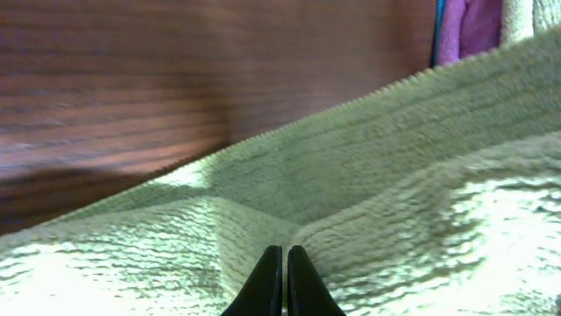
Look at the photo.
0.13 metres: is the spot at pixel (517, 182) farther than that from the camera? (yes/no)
no

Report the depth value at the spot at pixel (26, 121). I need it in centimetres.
10.0 centimetres

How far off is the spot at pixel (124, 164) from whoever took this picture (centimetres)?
12.5 centimetres

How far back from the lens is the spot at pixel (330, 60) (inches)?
7.5 inches

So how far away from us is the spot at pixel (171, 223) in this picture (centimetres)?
13.2 centimetres

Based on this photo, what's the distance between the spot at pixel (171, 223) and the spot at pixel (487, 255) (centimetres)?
12.3 centimetres

